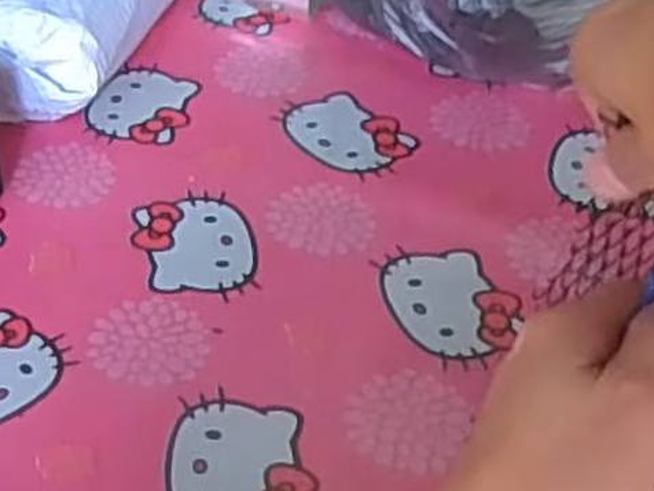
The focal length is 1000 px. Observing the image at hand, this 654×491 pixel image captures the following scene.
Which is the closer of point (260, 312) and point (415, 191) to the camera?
point (260, 312)

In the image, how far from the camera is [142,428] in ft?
1.712

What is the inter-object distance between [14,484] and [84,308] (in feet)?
0.392

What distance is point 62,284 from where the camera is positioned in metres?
0.587

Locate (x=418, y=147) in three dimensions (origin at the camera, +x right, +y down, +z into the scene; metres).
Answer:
(0.061, -0.067, 0.700)

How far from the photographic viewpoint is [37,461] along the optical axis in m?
0.503

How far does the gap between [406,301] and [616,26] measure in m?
0.314

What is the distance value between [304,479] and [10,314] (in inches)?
7.73

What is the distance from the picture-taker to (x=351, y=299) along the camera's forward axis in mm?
600

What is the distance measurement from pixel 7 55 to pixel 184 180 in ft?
0.470

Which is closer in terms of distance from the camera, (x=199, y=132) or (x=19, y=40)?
(x=19, y=40)

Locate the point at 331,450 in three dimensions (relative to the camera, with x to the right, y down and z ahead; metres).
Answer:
(0.002, 0.106, 0.525)

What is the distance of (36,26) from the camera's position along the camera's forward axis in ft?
2.021

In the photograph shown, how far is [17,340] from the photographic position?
0.554 metres

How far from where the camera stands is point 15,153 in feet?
2.196

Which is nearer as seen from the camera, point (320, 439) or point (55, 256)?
point (320, 439)

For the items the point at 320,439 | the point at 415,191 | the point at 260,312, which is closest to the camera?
the point at 320,439

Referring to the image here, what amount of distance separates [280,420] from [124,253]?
152mm

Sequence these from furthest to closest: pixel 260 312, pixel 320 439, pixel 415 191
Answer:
pixel 415 191
pixel 260 312
pixel 320 439

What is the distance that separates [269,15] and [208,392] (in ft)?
1.210

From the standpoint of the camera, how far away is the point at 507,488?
291mm

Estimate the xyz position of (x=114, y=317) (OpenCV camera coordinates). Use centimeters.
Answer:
(-12.3, 4.2, 57.2)

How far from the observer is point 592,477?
0.953 feet
